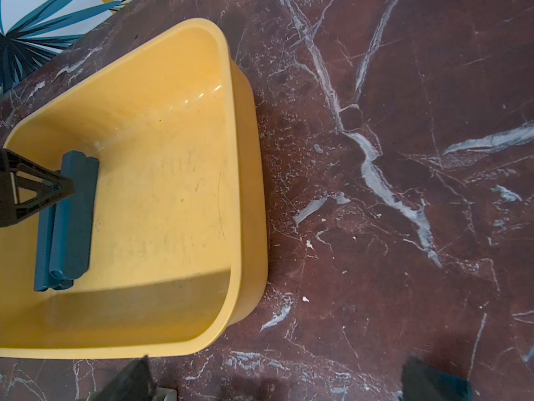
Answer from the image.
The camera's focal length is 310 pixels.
### Is the yellow storage box at (160, 114) at a distance of less than 160 millimeters from the tips of the gripper fingers? Answer yes or no.
no

